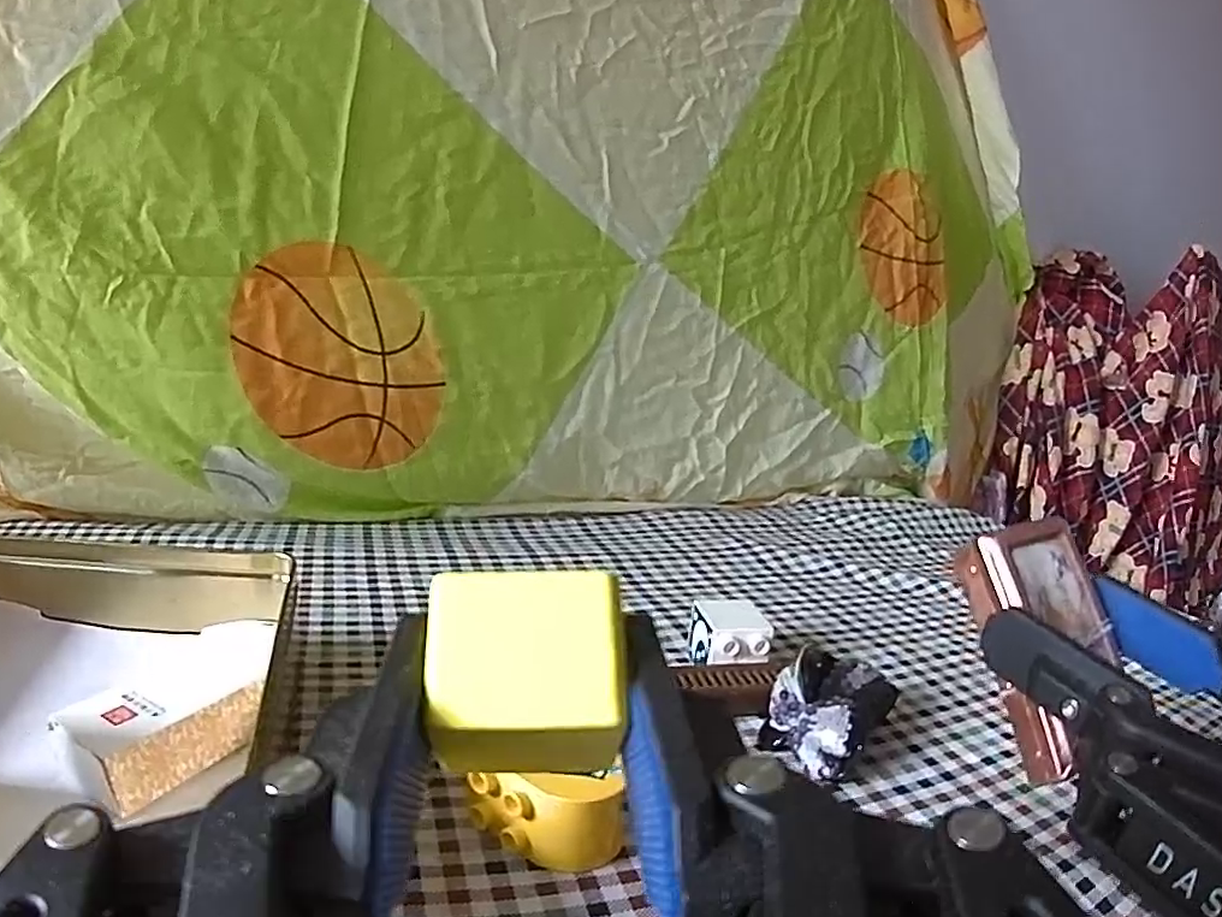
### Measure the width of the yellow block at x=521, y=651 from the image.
2.8 cm

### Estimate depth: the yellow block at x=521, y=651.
10.0 cm

